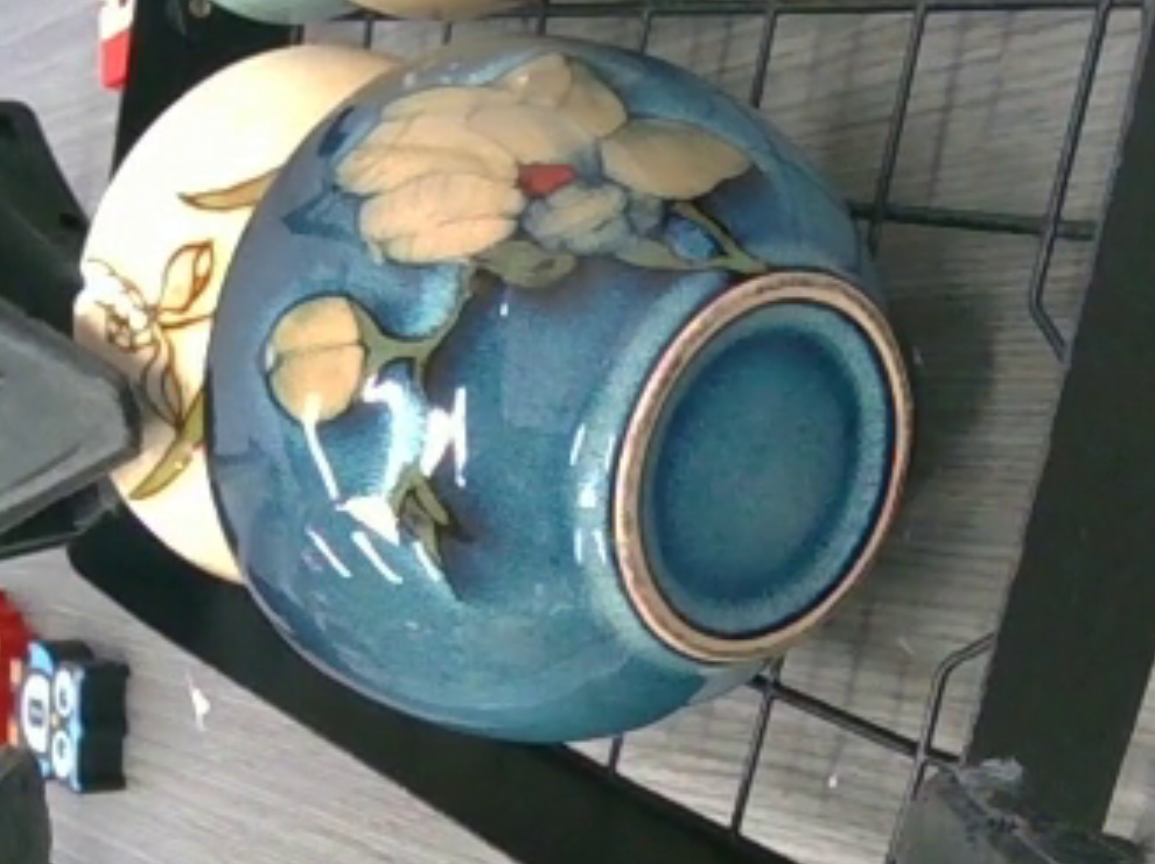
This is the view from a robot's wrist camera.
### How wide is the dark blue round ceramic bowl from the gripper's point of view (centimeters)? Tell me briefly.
About 10.3 centimeters, judging by the image.

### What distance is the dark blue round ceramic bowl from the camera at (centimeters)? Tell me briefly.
About 21.0 centimeters.

